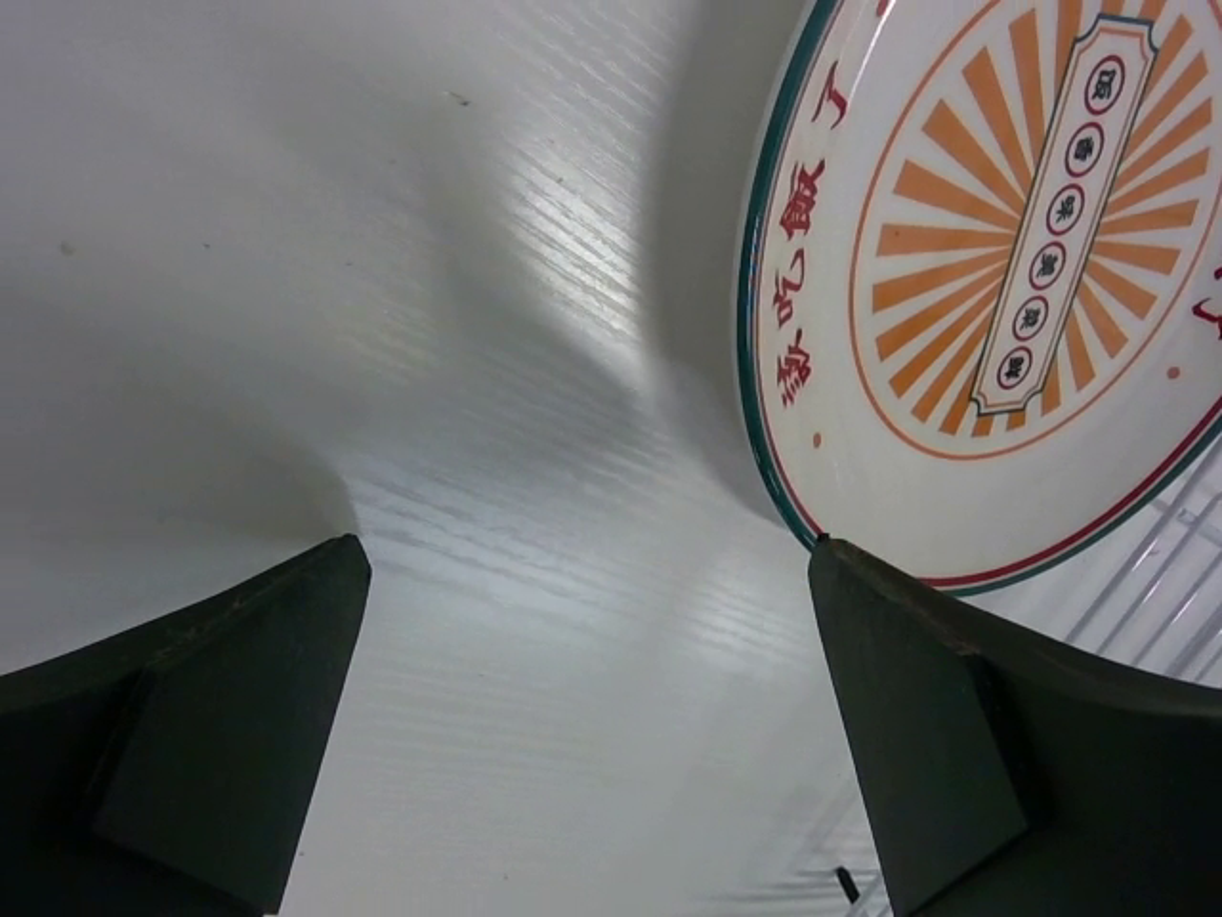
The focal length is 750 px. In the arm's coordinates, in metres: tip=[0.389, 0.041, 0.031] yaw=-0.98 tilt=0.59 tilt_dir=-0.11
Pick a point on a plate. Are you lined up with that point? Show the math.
Plate: at (978, 297)
Spot straight below the gripper: (544, 500)
Error right in the image ≈ 0.115 m
Error up in the image ≈ 0.036 m
Image right, in the arm's axes = (cos(yaw), sin(yaw)) = (cos(-0.98), sin(-0.98)) = (0.557, -0.830)
Image up, in the arm's axes = (-sin(yaw), cos(yaw)) = (0.830, 0.557)
Move = error right × image right + error up × image up = 0.115 × (0.557, -0.830) + 0.036 × (0.830, 0.557) = (0.094, -0.075) m
New position = tip + move = (0.389, 0.041) + (0.094, -0.075) = (0.483, -0.034) m
Distance to move = √(0.094² + (-0.075)²) = 0.120 m
Lined up (within 0.02 m)? 0.120 ≥ 0.02, so no
